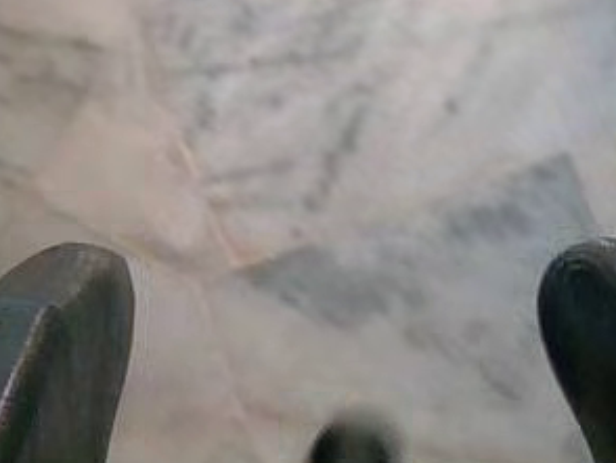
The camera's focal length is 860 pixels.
Operator: How far away from the viewer does point [97, 281] sit?
1. 8.9 centimetres 2. 30.1 centimetres 3. 16.4 centimetres
Robot: 1
Operator: How far away from the viewer does point [409, 109] sit?
1. 21.5 centimetres 2. 116.3 centimetres 3. 66.3 centimetres 4. 37.8 centimetres
Robot: 3
Operator: How far away from the viewer does point [451, 271] sit?
1. 31.7 centimetres 2. 64.9 centimetres
Robot: 2
